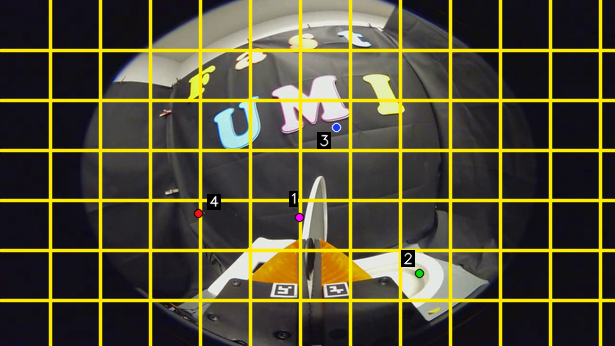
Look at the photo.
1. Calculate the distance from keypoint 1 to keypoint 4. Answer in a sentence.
A straight line from keypoint 1 to keypoint 4 would be 0.754 m long.
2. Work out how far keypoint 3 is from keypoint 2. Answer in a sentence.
A straight line from keypoint 3 to keypoint 2 would be 0.778 m long.
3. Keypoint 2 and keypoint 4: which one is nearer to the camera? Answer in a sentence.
Looking at keypoint 2 and keypoint 4, the camera sits closer to keypoint 2.
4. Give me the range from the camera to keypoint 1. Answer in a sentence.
In this image, the depth of keypoint 1 is roughly 0.791 m.
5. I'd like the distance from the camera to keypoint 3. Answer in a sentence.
From where the picture was taken, keypoint 3 is about 0.718 m away.
